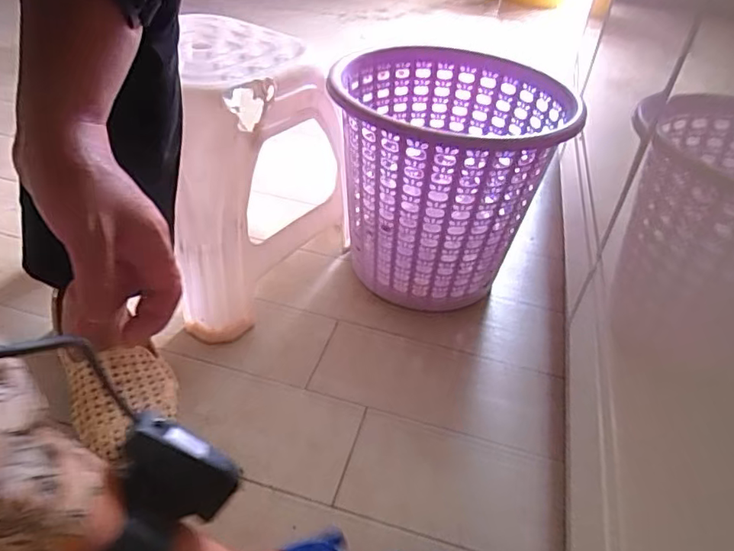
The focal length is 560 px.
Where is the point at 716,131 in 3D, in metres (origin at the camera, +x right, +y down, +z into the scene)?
(0.434, -0.179, 0.698)

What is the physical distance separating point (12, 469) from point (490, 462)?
0.423 meters

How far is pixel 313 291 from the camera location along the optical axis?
0.722m

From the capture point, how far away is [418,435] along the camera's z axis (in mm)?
567

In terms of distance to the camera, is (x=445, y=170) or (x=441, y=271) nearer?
(x=445, y=170)

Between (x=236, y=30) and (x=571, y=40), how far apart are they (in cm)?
141.2

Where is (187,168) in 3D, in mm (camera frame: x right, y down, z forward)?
(-173, -103, 542)

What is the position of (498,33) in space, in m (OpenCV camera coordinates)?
(0.437, -0.803, 1.867)

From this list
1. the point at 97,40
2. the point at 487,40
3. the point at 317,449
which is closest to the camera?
the point at 97,40

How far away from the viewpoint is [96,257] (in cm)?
29.7

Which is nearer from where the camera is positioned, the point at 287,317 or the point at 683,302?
the point at 683,302

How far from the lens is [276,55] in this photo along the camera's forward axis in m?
0.610

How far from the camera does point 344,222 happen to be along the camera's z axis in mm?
758

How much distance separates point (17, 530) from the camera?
0.244 metres

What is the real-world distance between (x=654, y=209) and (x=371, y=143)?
0.311 metres

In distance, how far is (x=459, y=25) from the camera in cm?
187.1

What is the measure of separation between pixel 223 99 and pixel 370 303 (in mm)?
303

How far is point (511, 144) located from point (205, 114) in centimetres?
29.5

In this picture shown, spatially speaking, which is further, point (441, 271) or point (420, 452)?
point (441, 271)

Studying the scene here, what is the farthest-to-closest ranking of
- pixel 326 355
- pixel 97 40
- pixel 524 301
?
pixel 524 301, pixel 326 355, pixel 97 40

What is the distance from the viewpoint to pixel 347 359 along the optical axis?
0.637m

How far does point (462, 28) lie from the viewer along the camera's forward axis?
1.871m

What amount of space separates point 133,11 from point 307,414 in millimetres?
392
